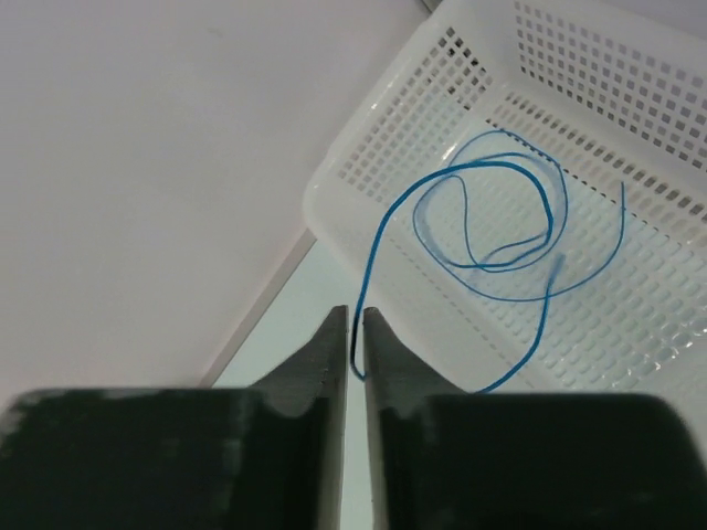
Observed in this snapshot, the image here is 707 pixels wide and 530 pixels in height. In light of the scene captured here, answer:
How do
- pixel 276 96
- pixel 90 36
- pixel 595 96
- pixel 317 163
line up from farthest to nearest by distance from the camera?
pixel 317 163 → pixel 276 96 → pixel 595 96 → pixel 90 36

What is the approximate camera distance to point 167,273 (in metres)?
0.474

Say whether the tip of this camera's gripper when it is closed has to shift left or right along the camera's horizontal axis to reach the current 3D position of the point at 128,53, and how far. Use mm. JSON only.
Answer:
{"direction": "left", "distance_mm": 173}

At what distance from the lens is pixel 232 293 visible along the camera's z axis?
0.555 metres

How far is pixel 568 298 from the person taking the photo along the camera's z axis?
1.170 feet

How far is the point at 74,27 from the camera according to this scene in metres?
0.295

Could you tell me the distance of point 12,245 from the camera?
36.0 cm

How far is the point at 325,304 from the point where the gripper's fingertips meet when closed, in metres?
0.369

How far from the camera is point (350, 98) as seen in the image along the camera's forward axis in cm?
47.1

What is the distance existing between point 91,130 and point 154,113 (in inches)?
1.98

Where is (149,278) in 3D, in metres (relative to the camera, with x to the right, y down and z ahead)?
(-0.226, 0.012, 0.465)

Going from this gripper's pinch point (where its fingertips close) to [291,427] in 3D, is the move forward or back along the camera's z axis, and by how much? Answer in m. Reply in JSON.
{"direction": "back", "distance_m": 0.107}

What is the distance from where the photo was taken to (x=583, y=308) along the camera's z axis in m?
0.349

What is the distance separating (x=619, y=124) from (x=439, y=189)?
0.165 m

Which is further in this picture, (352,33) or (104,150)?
(352,33)

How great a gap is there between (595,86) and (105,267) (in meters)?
0.467

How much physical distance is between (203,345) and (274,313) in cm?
11.4

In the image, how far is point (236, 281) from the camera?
54.7 cm

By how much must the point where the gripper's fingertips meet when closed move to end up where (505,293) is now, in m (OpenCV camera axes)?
(0.133, 0.006, 0.238)

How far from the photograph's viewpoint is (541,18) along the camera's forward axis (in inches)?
12.69

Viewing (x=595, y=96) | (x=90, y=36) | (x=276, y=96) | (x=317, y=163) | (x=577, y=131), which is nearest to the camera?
(x=90, y=36)

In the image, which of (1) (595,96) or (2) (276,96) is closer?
(1) (595,96)

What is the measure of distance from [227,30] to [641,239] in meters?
0.373

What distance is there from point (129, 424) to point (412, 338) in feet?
1.369

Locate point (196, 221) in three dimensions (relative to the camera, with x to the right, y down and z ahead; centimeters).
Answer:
(-17.1, -4.9, 45.4)

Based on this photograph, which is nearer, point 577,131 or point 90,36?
point 90,36

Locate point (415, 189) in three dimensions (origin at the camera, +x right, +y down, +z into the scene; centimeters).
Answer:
(6.1, -8.3, 45.7)
